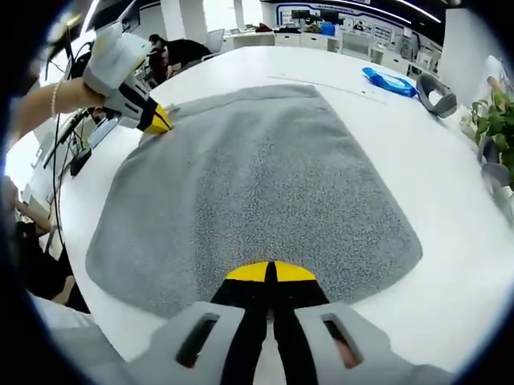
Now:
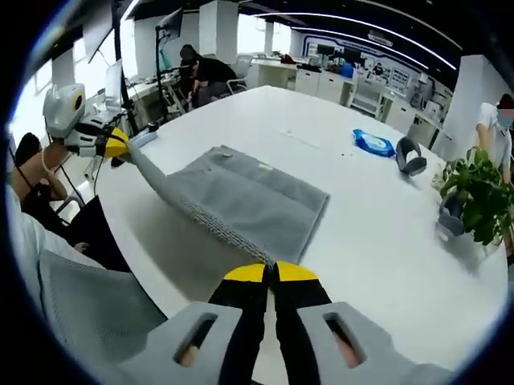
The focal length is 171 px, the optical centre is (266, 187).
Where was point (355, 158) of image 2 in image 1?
[378, 95]
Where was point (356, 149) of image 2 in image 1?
[373, 87]
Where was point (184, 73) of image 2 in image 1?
[153, 61]
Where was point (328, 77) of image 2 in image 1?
[310, 36]
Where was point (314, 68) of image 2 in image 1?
[293, 30]
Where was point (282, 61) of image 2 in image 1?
[257, 31]
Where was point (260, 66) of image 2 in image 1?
[235, 38]
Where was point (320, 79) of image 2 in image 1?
[301, 39]
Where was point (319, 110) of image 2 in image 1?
[312, 56]
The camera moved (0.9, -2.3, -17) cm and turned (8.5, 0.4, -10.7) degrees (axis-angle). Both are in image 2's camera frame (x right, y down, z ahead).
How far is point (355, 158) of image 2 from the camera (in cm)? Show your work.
Match in image 1: (378, 95)
Lens distortion: too large to triangulate
Estimated depth: about 49.4 cm
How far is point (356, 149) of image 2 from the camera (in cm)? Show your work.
Match in image 1: (373, 87)
Lens distortion: too large to triangulate
Estimated depth: about 53.3 cm
